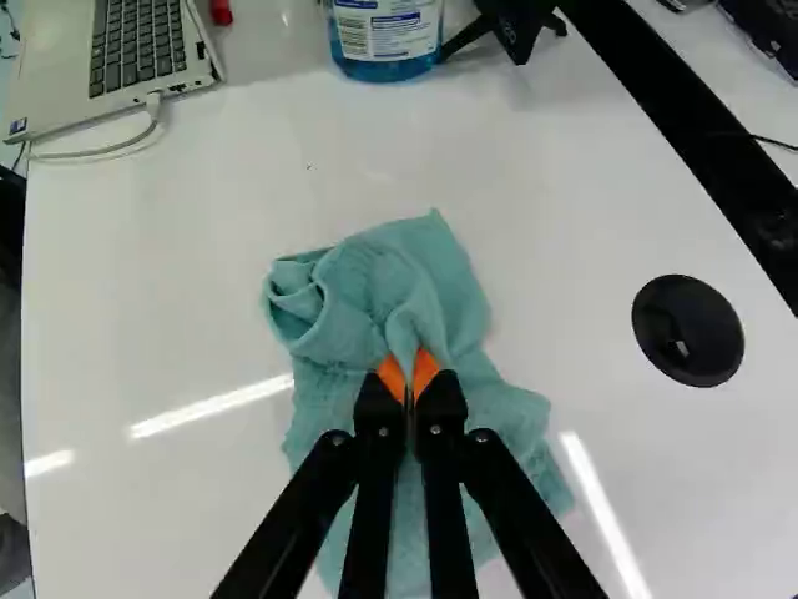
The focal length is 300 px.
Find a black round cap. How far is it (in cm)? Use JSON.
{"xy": [686, 331], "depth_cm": 22.7}
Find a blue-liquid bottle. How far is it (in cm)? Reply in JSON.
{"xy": [385, 38], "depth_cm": 26.5}
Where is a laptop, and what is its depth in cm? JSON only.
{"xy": [137, 43], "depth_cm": 30.3}
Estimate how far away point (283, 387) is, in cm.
21.5
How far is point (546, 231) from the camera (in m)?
0.255
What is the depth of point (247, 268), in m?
0.242
